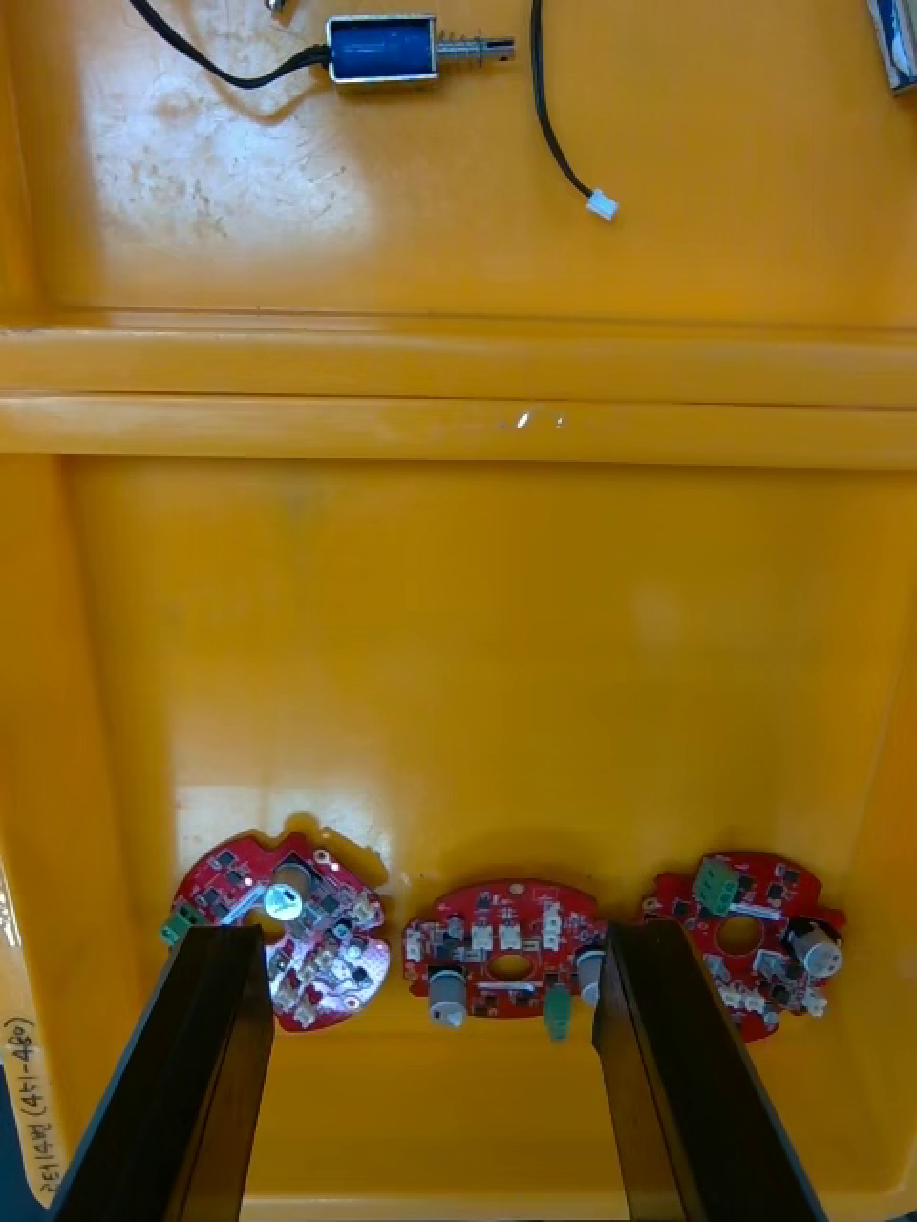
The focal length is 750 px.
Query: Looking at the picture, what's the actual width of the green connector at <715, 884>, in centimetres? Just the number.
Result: 1.5
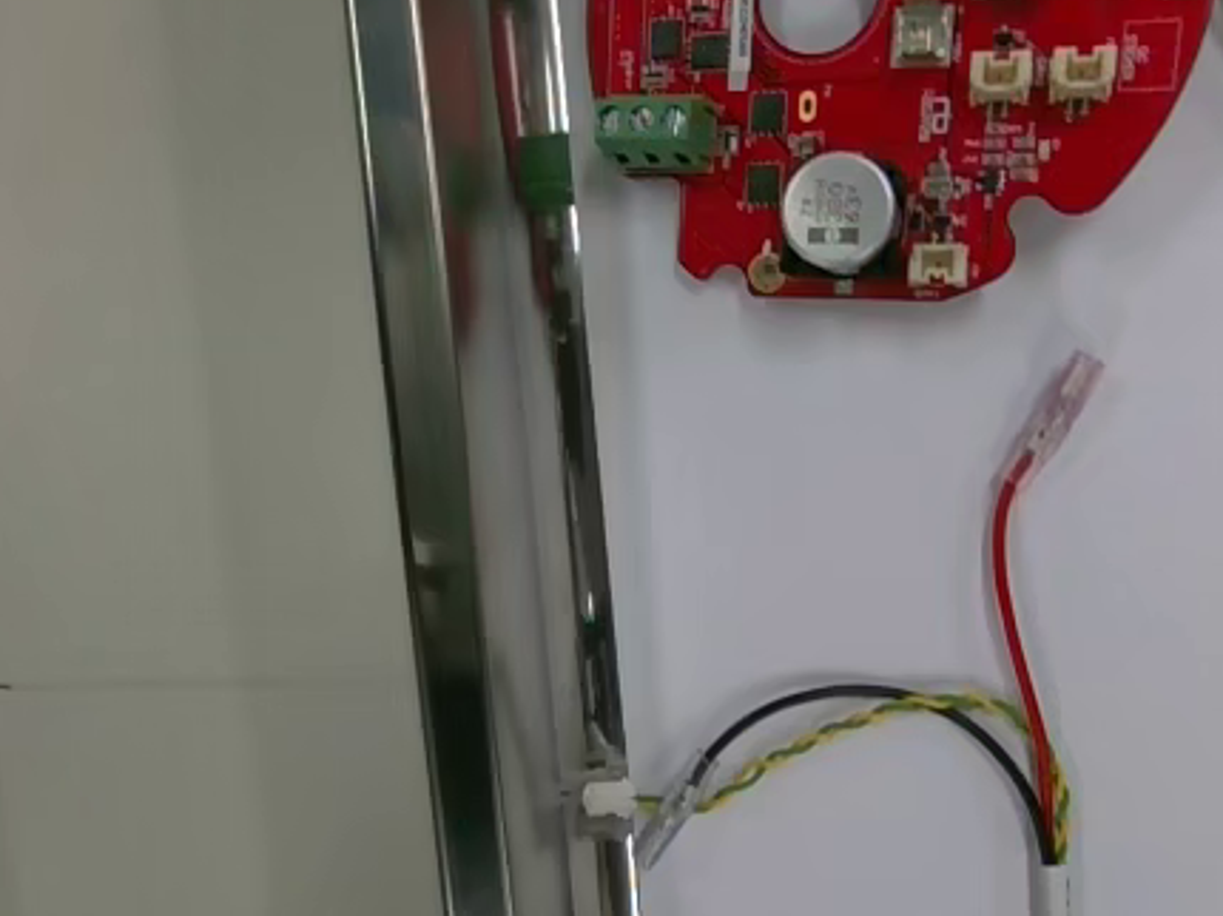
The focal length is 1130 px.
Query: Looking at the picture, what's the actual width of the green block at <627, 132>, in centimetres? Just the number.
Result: 1.1
